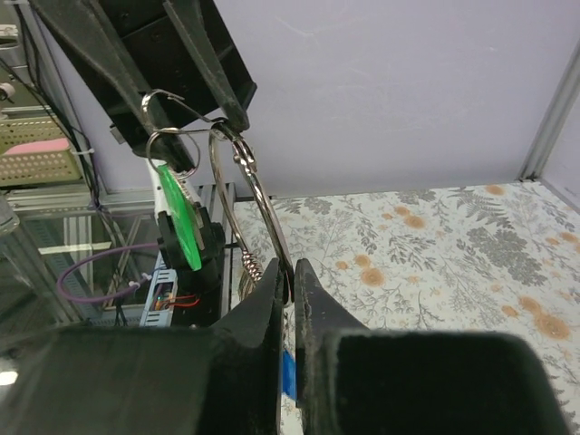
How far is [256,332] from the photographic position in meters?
0.075

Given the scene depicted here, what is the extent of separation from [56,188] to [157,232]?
1.034 feet

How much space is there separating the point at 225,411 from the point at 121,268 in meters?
0.671

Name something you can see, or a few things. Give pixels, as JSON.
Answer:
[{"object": "dangling green key", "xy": [178, 227]}]

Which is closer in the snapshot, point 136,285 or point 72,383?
point 72,383

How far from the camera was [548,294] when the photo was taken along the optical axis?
1.819 feet

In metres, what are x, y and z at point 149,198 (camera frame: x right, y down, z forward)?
(-0.315, -0.052, 0.779)

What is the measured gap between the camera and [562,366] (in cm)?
46.2

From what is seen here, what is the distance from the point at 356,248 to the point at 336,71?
0.346m

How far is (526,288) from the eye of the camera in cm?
56.5

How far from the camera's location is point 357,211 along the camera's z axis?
73.0cm

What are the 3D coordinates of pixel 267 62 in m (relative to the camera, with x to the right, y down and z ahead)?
(-0.048, -0.299, 0.666)

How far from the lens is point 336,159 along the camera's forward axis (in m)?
0.807

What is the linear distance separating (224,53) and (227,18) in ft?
1.693

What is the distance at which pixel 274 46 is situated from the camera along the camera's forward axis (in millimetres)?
649

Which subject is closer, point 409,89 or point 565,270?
point 565,270

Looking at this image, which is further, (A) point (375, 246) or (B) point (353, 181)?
(B) point (353, 181)

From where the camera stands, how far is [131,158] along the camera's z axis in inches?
29.90
